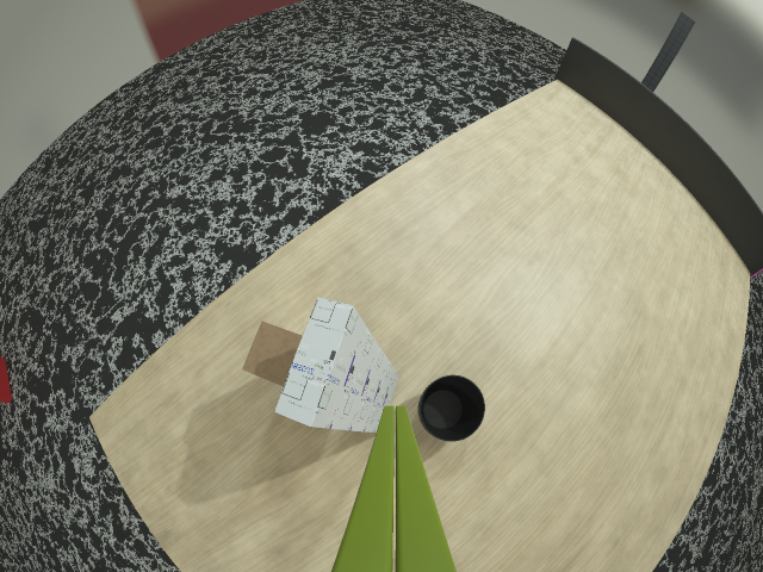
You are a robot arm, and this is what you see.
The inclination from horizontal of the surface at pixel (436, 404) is 0 deg.
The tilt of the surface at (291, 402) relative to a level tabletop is 12 deg.
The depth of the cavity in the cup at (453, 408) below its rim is 2.2 inches.
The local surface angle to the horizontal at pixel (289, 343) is 0 deg.
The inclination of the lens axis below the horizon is 67 deg.
